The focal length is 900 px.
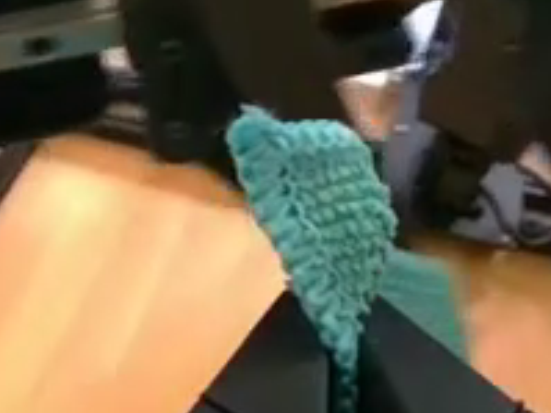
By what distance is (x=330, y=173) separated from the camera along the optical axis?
0.106 meters

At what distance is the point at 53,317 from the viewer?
0.670 m

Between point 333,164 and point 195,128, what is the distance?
0.077 metres

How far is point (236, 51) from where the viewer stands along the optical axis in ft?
0.522

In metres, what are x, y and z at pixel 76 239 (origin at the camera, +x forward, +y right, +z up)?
(0.725, -0.162, -0.027)

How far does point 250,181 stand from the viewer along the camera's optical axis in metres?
0.103

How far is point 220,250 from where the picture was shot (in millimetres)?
740

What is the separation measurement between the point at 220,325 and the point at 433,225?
21.3 centimetres

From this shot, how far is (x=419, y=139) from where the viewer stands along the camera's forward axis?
2.553 feet

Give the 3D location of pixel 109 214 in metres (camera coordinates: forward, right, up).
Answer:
(0.750, -0.139, -0.007)

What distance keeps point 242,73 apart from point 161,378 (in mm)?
515

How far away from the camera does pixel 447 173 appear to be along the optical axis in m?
0.754

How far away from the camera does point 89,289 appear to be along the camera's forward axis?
69.2cm

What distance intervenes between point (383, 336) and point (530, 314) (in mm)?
677

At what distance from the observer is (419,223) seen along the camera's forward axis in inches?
30.57

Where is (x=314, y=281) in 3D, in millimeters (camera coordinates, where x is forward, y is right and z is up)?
(97, 4, -8)

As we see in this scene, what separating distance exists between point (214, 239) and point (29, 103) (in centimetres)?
56.6
